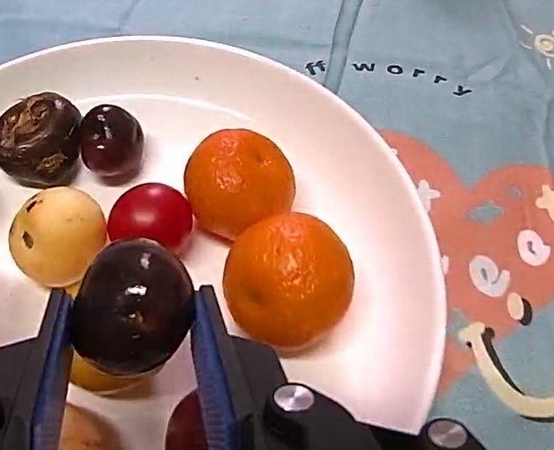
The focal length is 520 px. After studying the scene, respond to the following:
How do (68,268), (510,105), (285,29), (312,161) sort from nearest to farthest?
1. (68,268)
2. (312,161)
3. (510,105)
4. (285,29)

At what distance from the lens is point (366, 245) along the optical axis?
0.674ft

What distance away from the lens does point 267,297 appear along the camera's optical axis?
0.17m

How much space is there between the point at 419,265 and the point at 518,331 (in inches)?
2.50

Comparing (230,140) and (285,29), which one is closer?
(230,140)

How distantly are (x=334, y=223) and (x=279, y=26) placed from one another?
15.8 cm

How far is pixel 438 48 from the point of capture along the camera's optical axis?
0.30 metres

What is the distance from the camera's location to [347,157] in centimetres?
21.8

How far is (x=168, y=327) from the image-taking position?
109 millimetres

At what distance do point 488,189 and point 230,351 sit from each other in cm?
19.1

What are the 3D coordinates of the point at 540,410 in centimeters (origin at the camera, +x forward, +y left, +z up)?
(18.3, -11.3, -7.6)

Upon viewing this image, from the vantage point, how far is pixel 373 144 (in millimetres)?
211

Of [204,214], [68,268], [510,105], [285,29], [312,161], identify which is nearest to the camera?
[68,268]

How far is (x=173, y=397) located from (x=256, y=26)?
23.1 cm

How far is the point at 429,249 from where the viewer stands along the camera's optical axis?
7.30 inches

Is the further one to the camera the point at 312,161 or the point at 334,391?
the point at 312,161

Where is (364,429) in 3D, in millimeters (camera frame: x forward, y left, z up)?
(79, -16, -33)

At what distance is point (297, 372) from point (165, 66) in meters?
0.16

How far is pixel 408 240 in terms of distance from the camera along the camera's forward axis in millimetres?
193

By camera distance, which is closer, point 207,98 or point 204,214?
point 204,214

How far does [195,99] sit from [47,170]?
0.08m

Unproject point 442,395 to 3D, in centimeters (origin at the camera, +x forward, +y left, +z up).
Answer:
(18.7, -6.7, -6.6)

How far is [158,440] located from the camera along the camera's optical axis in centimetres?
16.6
